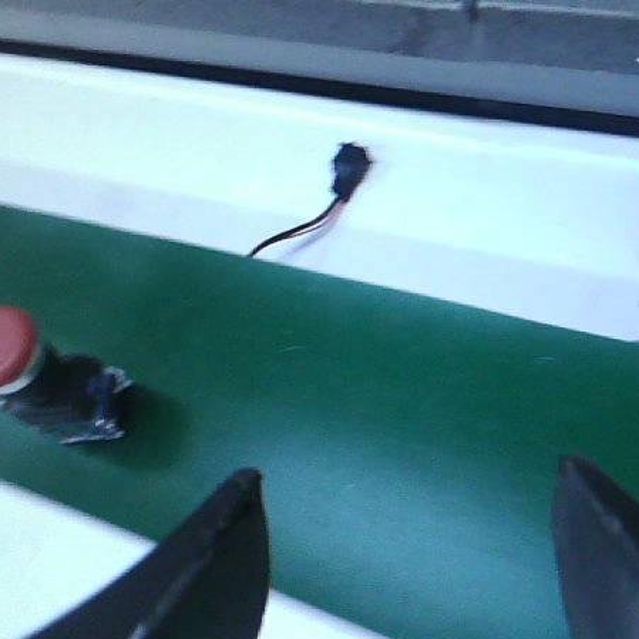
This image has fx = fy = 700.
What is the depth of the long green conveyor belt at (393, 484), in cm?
29.9
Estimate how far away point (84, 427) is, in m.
0.313
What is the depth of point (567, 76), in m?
0.418
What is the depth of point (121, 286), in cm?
37.2
